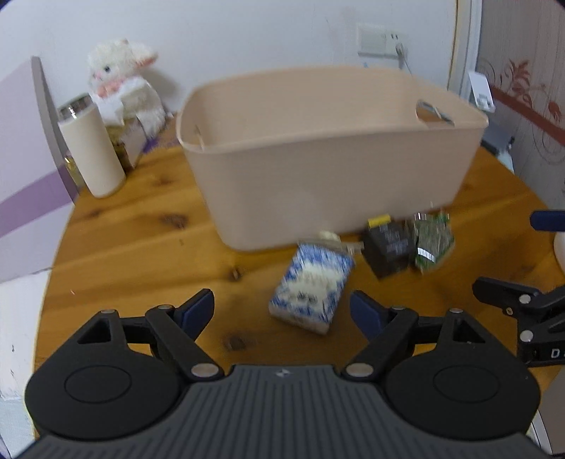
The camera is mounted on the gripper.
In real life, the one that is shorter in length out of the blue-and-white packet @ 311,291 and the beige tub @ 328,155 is the blue-and-white packet.
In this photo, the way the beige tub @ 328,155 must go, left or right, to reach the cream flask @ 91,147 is left.
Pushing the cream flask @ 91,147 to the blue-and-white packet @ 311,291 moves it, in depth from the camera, closer
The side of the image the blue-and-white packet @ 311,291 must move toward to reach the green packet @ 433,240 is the right.
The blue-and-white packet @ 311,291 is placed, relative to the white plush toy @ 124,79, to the right in this shot.
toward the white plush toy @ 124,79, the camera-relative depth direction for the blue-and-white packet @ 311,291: farther
